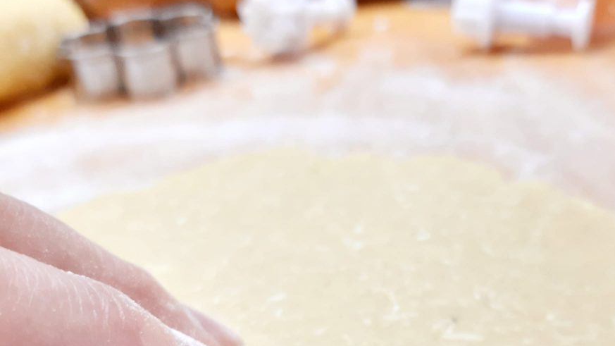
Prompt: ok so the white plunger cookie cutter near (517, 14) and the spot at (495, 338), which one is further away from the camera in this shot
Options: the spot at (495, 338) | the white plunger cookie cutter near (517, 14)
Response: the white plunger cookie cutter near (517, 14)

Prompt: Find the depth of the metal cookie cutter near (144, 52).
Options: 20.7 centimeters | 43.8 centimeters
Response: 43.8 centimeters

Prompt: distance from camera to the spot at (368, 284)?
Options: 30.1 centimeters | 6.6 centimeters | 14.1 centimeters | 3.1 centimeters
Response: 30.1 centimeters

Prompt: Roughly how far is the spot at (508, 339) from the spot at (495, 338) in the actual scene?
Response: 0.3 centimeters.

Prompt: In the actual world, the metal cookie cutter near (144, 52) is how far from the white plunger cookie cutter near (517, 14)?
Options: 3.6 centimeters | 15.5 centimeters | 9.5 centimeters | 5.8 centimeters
Response: 15.5 centimeters

